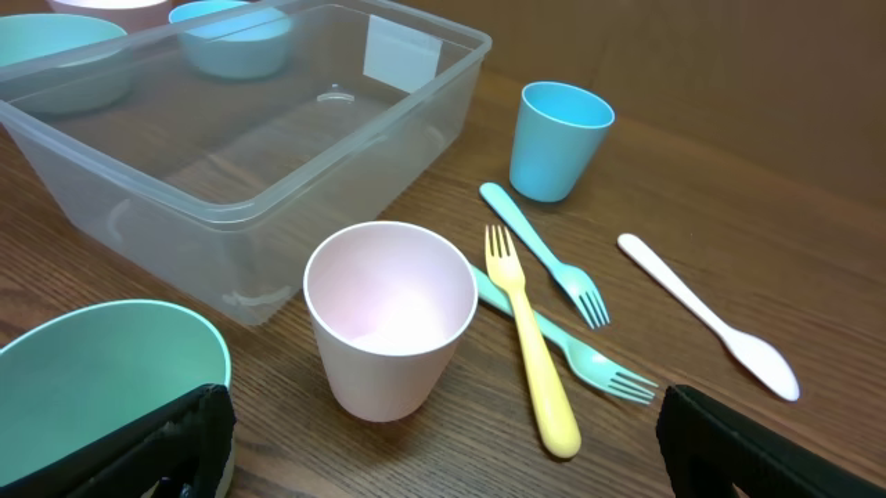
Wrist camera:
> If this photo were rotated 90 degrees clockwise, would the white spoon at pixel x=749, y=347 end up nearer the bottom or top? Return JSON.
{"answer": "bottom"}
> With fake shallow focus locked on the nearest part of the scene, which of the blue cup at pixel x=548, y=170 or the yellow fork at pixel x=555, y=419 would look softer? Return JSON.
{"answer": "the blue cup"}
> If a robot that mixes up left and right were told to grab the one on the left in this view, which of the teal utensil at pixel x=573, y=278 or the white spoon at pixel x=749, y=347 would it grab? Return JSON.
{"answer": "the white spoon"}
